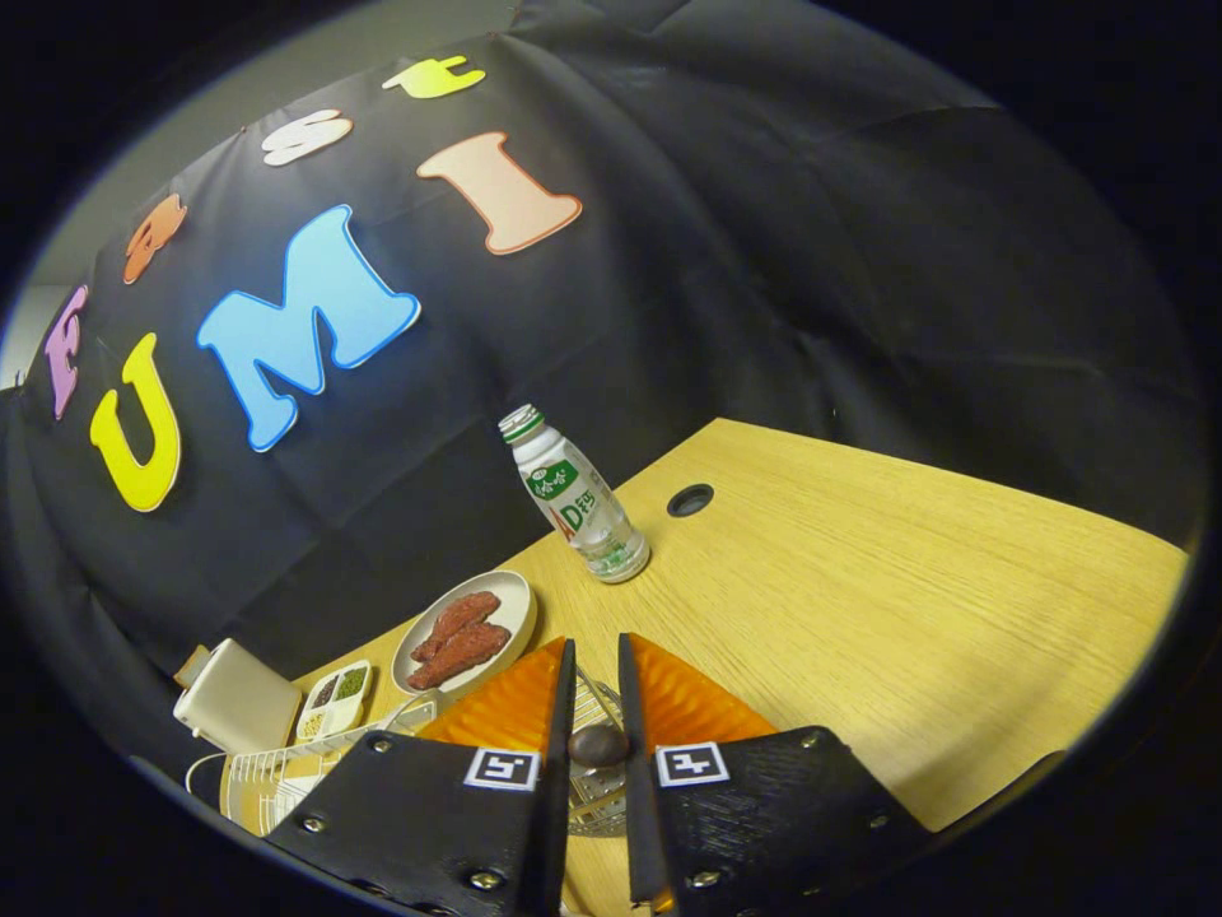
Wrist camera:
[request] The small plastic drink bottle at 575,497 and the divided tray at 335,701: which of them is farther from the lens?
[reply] divided tray
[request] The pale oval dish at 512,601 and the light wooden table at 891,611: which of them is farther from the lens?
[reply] pale oval dish
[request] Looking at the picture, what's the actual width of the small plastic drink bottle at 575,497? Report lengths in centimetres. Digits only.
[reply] 5.9
